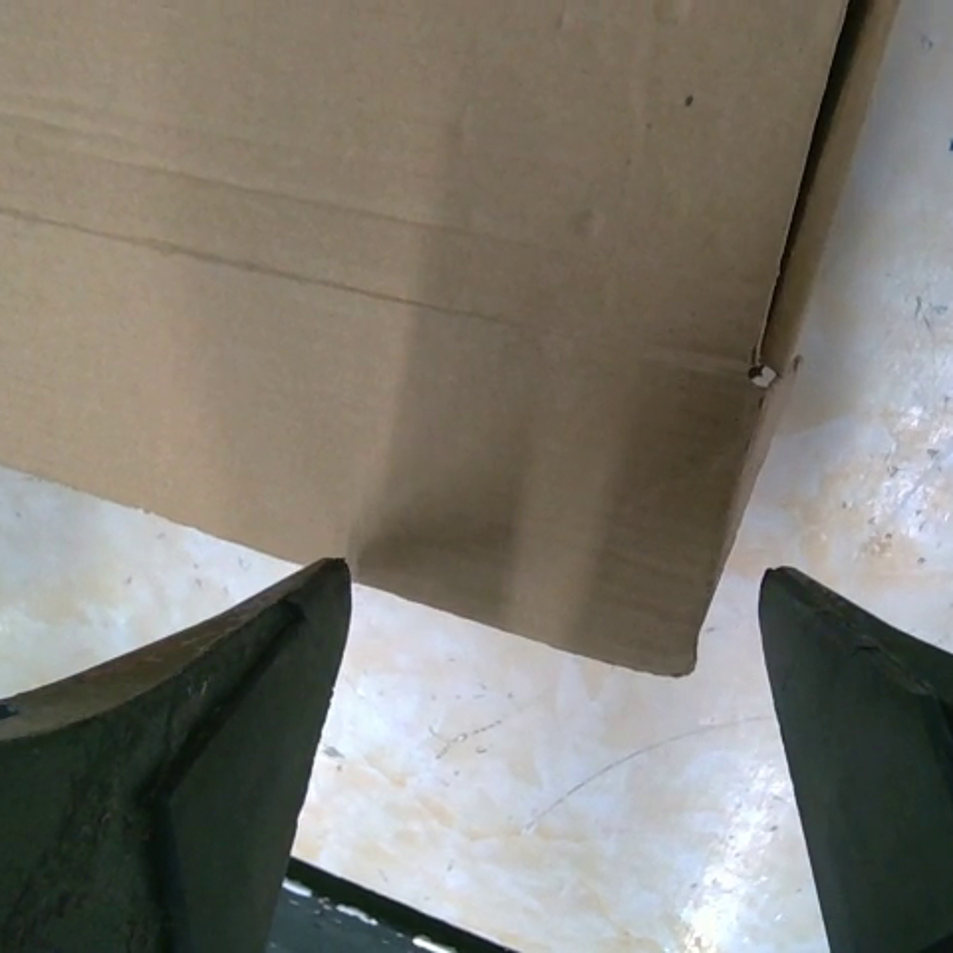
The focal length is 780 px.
Please report the left/right offset of the box at (390,261) from the gripper. Answer in cm. Use signs: + is right.
Answer:
-2.5
What is the depth value of the box at (390,261) in cm?
Answer:
12.7
